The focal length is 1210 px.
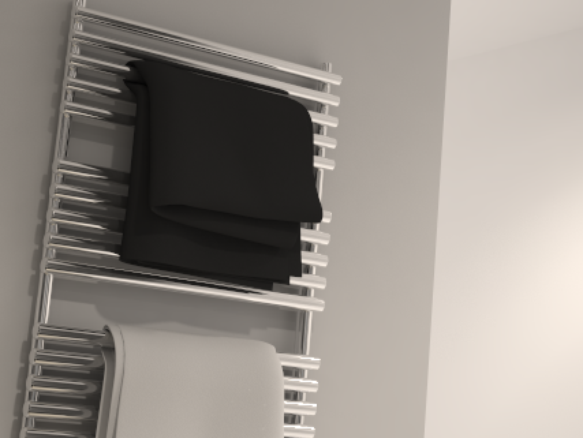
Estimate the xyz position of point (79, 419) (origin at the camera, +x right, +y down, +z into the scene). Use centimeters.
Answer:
(-29, 27, 164)

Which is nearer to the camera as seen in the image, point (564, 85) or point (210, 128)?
point (210, 128)

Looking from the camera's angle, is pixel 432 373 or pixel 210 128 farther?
pixel 432 373

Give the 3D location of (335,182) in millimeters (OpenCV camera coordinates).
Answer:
(70, -60, 1975)

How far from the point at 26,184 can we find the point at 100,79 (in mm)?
195

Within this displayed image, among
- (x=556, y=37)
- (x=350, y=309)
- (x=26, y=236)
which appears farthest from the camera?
(x=556, y=37)

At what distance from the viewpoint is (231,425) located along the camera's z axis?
1.71 metres

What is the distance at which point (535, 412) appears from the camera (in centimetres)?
360

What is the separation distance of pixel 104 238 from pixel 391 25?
2.17 ft

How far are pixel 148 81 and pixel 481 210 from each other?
2.36 meters

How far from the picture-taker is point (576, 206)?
3.58m

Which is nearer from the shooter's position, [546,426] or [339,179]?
[339,179]

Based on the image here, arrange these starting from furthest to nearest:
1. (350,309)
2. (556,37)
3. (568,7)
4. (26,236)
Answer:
(556,37) > (568,7) > (350,309) > (26,236)

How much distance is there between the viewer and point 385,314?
202cm

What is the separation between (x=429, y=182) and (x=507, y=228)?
5.78 feet

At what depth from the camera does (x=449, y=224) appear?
13.2ft

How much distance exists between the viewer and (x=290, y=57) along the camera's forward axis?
76.3 inches

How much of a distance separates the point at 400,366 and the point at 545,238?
1744 mm

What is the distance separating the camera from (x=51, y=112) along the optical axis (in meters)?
1.69

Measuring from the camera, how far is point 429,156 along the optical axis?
2.10m

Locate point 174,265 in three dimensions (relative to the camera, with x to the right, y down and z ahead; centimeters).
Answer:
(-17, 7, 171)

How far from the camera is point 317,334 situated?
6.34 feet

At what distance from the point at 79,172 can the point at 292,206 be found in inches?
12.3
